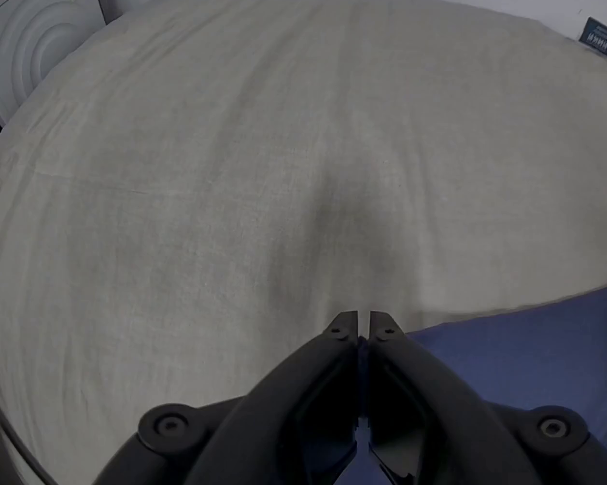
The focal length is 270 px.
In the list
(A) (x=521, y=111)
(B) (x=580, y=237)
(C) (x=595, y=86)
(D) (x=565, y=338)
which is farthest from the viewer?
(C) (x=595, y=86)

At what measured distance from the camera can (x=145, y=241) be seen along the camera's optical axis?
20.9 centimetres

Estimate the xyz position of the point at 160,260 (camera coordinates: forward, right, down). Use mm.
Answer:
(201, -112, 18)

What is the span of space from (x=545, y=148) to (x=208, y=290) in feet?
1.185

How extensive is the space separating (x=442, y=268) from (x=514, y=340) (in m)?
0.075

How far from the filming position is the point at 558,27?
0.412 meters

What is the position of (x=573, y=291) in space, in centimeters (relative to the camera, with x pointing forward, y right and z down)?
(14.9, 21.6, 5.4)

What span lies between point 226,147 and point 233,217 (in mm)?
76

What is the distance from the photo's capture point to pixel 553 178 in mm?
192

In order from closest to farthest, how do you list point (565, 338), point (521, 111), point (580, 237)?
point (565, 338) < point (580, 237) < point (521, 111)

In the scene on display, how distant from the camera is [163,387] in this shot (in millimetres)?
164

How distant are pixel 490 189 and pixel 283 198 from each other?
0.178m

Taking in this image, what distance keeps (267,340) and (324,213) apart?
99 mm

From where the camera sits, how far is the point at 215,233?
20.5 cm

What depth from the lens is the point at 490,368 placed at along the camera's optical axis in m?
0.139

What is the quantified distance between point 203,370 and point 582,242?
330mm

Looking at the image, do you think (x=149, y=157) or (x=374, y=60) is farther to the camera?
(x=374, y=60)

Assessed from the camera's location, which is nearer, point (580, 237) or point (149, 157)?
point (580, 237)

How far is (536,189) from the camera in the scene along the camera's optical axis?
0.624 feet

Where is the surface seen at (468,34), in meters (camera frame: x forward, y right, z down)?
(0.343, 0.297, -0.391)

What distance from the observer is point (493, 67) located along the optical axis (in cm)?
28.1

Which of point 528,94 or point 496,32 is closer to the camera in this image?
point 528,94

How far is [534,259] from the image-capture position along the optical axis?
166 millimetres
